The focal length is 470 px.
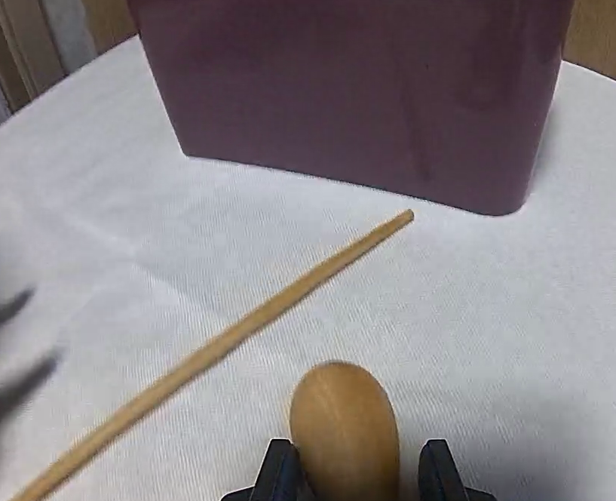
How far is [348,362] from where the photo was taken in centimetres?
13.6

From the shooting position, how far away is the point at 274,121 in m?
0.21

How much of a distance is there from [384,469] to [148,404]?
8.4cm

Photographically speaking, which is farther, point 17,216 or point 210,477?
point 17,216

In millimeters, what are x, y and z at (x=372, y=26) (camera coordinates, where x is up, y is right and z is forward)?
(82, 21, 153)

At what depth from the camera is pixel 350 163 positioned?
206 millimetres

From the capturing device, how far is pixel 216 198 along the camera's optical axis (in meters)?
0.21

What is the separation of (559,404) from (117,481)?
143 millimetres

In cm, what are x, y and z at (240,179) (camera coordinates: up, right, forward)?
(3.5, -3.3, 22.2)

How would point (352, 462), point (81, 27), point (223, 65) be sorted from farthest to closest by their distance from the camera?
point (81, 27) → point (223, 65) → point (352, 462)

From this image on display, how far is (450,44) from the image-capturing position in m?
0.14

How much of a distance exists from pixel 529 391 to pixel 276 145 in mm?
154

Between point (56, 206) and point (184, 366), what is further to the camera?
point (56, 206)

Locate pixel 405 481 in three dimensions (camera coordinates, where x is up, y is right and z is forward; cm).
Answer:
(-6.3, 2.6, 11.4)

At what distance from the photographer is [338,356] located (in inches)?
5.77

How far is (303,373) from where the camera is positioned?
144 mm

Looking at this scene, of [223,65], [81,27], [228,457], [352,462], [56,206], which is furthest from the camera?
[81,27]

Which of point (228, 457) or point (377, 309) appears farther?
point (377, 309)

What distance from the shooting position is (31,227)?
0.765ft

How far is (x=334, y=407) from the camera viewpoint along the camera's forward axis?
0.386 ft

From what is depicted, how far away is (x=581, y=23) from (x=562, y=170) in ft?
0.52

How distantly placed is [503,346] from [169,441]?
0.11 metres

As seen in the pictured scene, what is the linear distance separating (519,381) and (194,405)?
105mm
